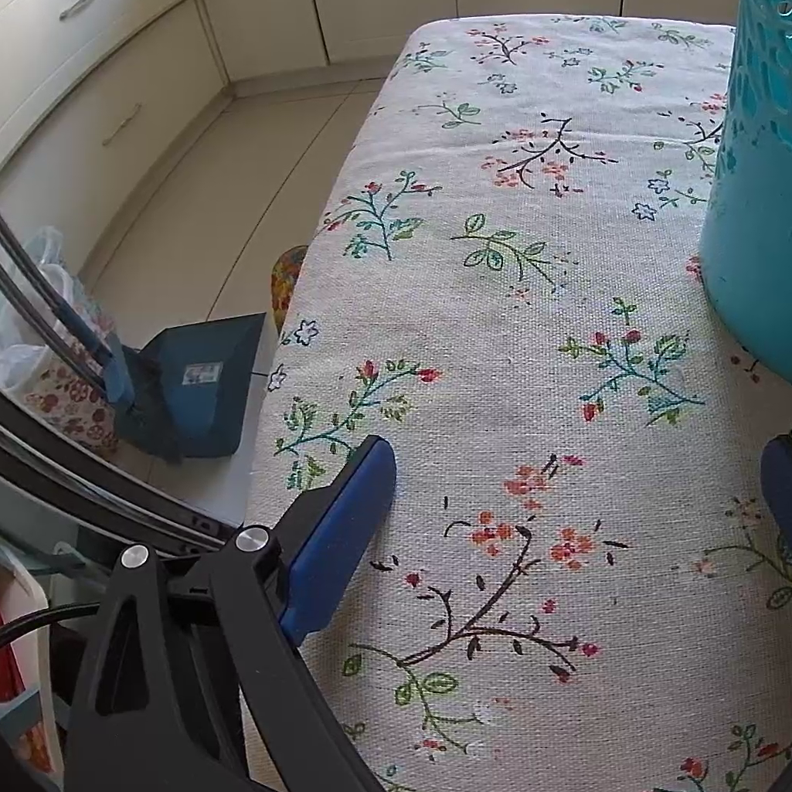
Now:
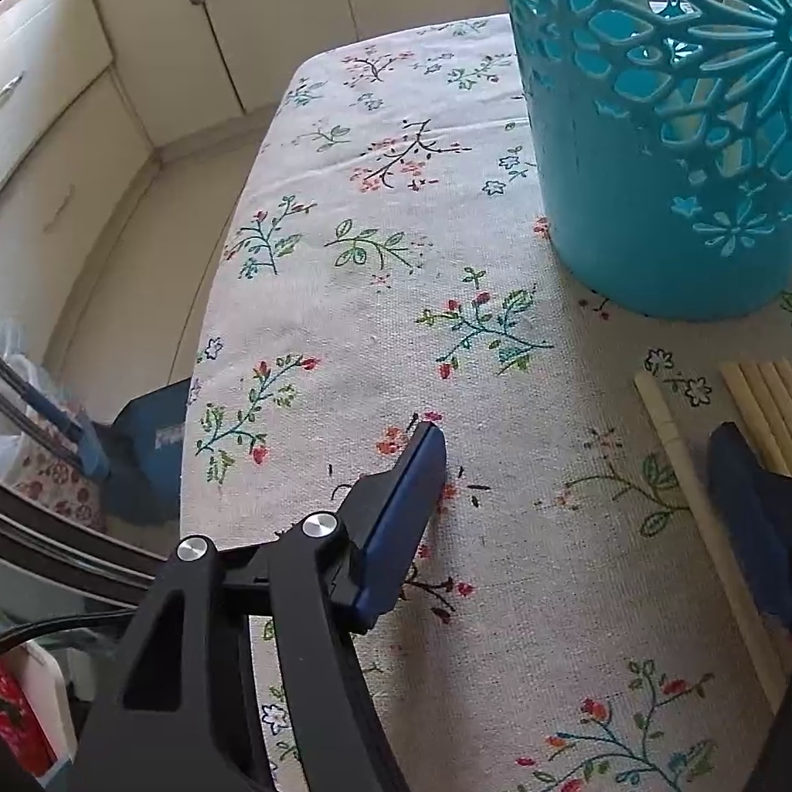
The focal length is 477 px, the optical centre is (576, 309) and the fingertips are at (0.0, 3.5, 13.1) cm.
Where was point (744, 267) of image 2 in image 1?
out of view
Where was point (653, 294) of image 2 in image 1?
out of view
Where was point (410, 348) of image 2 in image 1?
[551, 379]
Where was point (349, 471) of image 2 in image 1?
[469, 507]
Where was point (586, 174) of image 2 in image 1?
out of view
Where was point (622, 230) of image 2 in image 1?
out of view
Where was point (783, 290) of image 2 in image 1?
out of view
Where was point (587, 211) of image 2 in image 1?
[779, 277]
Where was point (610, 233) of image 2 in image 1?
out of view
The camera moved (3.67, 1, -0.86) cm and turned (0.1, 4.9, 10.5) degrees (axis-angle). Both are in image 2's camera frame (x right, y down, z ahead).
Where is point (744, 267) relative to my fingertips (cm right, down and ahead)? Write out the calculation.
In image 1: out of view, so can't triangulate
Estimated depth ≈ 12.6 cm
Right of the camera ≈ 4.7 cm
Down from the camera ≈ -1.2 cm
Offset = (right, down, depth) - fingertips = (4.7, -1.2, 12.6) - (0.0, 3.5, 13.1) = (4.7, -4.7, -0.5) cm
Between the fingers? no
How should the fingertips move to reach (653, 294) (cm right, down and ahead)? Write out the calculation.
In image 1: out of view, so can't triangulate
Estimated depth ≈ 14.0 cm
Right of the camera = (x - centre x) × depth / focal length = (653 - 576) × 14.0 / 477 = 2.3 cm
Down from the camera = (y - centre y) × depth / focal length = (294 - 309) × 14.0 / 477 = -0.4 cm
Offset = (right, down, depth) - fingertips = (2.3, -0.4, 14.0) - (0.0, 3.5, 13.1) = (2.3, -3.9, 0.9) cm
Between the fingers? no
